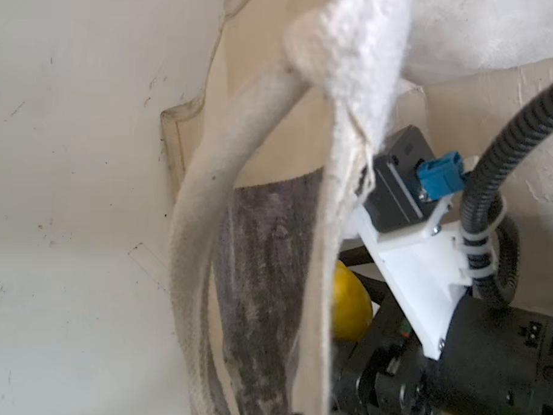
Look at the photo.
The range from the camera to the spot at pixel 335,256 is 7.9cm.
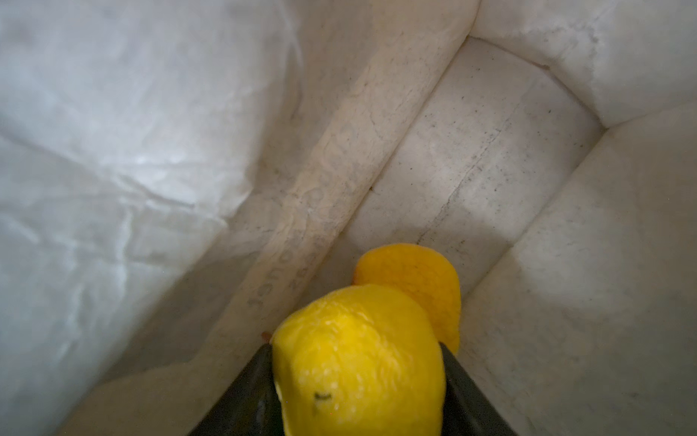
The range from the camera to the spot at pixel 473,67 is 17.9cm.
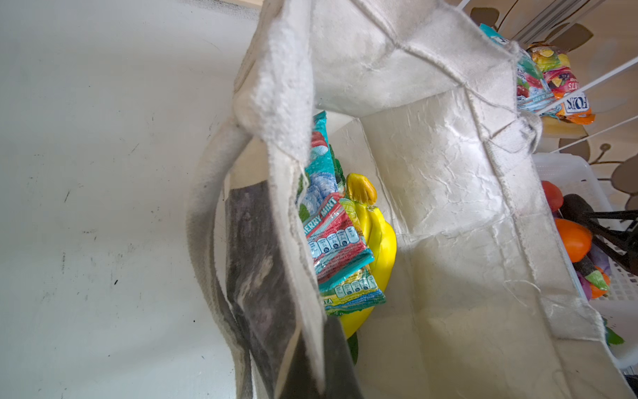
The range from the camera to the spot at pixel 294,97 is 7.5cm.
